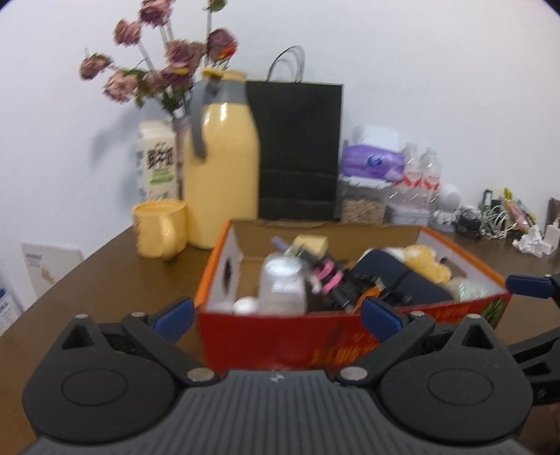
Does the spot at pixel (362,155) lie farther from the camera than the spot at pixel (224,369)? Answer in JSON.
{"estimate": true}

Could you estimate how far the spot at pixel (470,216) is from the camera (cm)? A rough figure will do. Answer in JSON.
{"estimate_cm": 61}

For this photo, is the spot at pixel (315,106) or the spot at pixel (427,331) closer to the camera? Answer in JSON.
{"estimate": "spot at pixel (427,331)"}

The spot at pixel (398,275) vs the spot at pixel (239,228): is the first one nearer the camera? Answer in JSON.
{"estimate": true}

